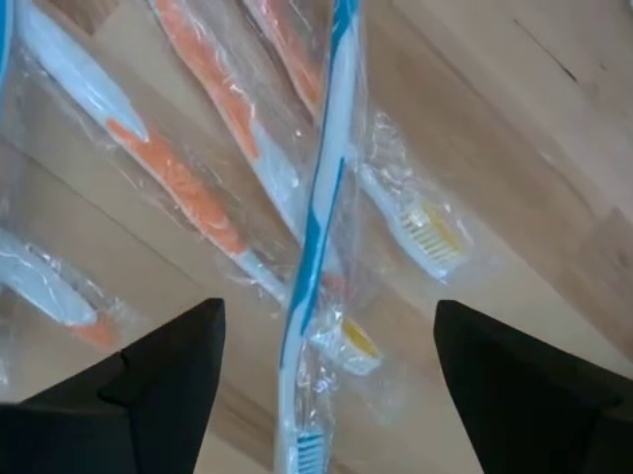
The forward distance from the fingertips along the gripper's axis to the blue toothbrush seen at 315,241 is 3.8 cm.
